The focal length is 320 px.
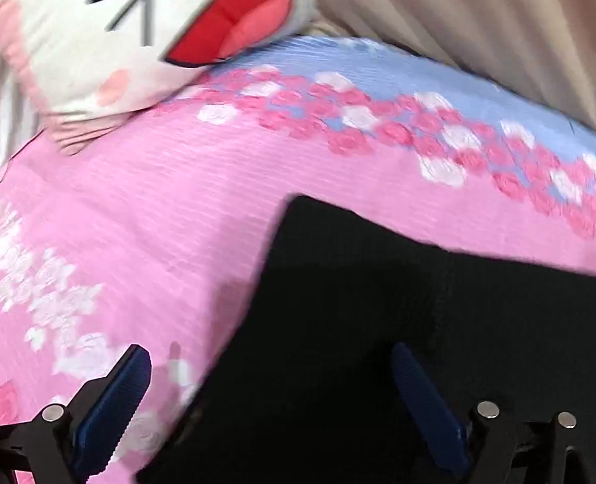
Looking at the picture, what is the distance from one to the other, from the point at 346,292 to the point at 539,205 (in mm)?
166

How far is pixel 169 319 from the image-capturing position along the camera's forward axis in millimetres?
142

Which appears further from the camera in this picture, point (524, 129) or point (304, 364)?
point (524, 129)

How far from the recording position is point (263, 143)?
0.229 metres

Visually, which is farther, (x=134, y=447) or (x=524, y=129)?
(x=524, y=129)

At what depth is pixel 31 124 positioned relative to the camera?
1.004 feet

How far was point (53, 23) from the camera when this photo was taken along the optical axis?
0.573ft

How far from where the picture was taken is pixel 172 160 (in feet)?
0.734

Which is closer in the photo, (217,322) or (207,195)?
(217,322)

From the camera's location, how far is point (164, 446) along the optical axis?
0.343ft

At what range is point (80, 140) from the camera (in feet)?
0.886

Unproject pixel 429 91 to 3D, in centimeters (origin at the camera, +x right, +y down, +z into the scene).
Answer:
(13.4, -15.0, 27.7)

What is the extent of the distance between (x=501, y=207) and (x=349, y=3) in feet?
0.974

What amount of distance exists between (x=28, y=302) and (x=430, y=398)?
223 millimetres

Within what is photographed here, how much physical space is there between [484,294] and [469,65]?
309 millimetres

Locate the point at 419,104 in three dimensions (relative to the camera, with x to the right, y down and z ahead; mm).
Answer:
(113, -126, 260)

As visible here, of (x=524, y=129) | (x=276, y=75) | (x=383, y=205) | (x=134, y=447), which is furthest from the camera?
(x=276, y=75)

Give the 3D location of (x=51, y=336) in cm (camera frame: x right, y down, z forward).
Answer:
(-13.8, 5.3, 13.5)

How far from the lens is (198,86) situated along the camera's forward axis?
0.311 m

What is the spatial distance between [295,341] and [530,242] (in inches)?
6.20

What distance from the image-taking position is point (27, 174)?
9.97 inches

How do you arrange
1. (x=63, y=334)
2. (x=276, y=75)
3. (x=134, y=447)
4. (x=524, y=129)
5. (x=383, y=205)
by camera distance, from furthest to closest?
(x=276, y=75), (x=524, y=129), (x=383, y=205), (x=63, y=334), (x=134, y=447)

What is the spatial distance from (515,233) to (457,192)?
47mm
